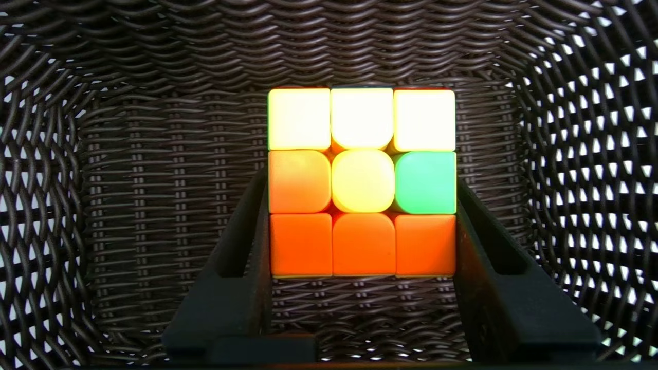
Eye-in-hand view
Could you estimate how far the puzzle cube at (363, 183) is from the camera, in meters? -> The range from the camera to the puzzle cube at (363, 183) is 0.107 meters.
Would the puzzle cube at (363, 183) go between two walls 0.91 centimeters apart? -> no
